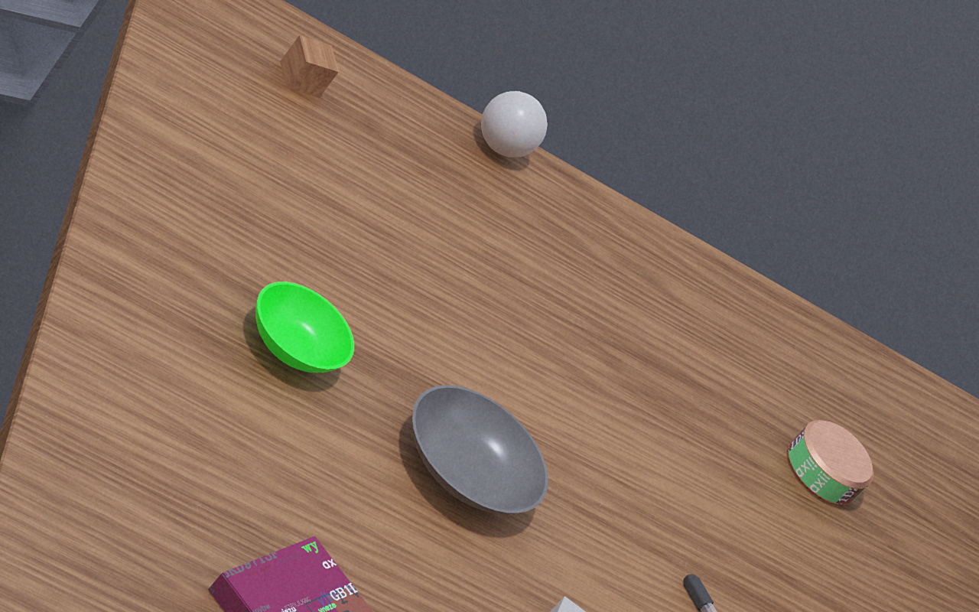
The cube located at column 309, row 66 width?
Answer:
Around 0.06 m across.
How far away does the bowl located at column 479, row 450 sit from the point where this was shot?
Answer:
I'd estimate 2.86 m.
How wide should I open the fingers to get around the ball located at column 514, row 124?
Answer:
About 0.07 m, judging by the image.
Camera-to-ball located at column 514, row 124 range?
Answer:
3.16 m, roughly.
